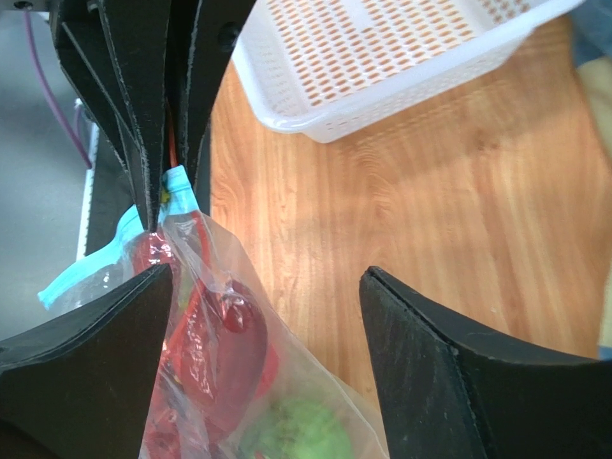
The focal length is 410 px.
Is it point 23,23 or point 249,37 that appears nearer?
point 249,37

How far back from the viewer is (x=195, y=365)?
0.520 feet

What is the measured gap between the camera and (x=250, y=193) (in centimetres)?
43.0

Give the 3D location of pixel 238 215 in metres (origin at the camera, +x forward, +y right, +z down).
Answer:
(0.425, -0.071, -0.014)

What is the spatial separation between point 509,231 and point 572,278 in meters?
0.057

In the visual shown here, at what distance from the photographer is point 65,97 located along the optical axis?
536 mm

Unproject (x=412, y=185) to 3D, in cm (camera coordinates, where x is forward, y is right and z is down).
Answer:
(39.3, 9.7, -4.1)

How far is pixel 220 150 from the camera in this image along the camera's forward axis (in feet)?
1.492

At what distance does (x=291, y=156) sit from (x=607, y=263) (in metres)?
0.283

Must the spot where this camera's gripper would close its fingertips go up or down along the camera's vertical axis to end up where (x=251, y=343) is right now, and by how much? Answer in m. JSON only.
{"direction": "down", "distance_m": 0.030}

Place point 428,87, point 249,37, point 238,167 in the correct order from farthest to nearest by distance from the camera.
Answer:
point 238,167 → point 249,37 → point 428,87

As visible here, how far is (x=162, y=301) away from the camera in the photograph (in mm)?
135

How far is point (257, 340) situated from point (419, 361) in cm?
8.8

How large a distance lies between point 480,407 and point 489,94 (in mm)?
395

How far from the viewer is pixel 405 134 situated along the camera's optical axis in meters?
0.410

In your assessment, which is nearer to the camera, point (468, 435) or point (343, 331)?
point (468, 435)

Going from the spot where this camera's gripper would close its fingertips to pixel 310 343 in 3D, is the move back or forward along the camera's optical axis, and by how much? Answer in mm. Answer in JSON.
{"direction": "forward", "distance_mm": 222}

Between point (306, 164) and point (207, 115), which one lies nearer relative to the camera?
point (207, 115)

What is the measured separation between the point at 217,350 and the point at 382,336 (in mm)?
70

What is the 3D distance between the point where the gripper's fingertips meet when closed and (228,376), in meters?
0.048

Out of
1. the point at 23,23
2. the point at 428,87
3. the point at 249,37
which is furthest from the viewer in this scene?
the point at 23,23

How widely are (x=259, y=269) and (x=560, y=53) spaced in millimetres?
344

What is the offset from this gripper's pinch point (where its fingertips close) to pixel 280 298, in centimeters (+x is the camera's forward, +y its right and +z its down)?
(23.9, -0.9, 4.9)

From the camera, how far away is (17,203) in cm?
50.3

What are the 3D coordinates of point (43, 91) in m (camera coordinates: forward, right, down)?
(0.555, -0.380, -0.200)

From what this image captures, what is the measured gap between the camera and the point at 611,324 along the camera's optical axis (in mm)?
280

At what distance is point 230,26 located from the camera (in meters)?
0.121
